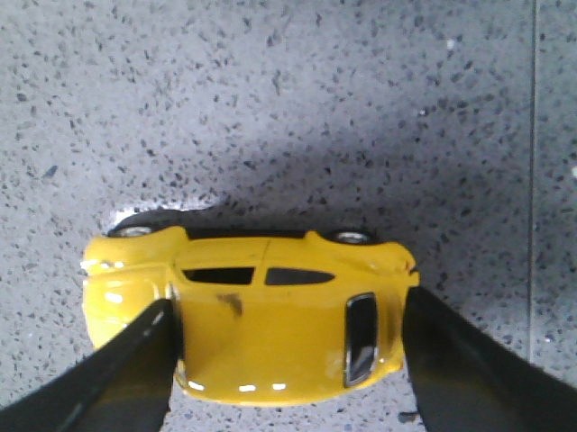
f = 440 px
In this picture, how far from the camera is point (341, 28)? 134 mm
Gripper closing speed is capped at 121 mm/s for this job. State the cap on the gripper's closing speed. 121 mm/s
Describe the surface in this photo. It is a grey, speckled, hard surface with a thin straight seam running along the right side.
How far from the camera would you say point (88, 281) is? 123 mm
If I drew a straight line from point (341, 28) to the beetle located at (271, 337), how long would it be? 92 mm
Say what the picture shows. A shiny yellow toy car with dark windows sits on a speckled grey surface, with two dark, blurry gripper fingers in front of it.
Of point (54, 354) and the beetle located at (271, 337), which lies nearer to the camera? the beetle located at (271, 337)
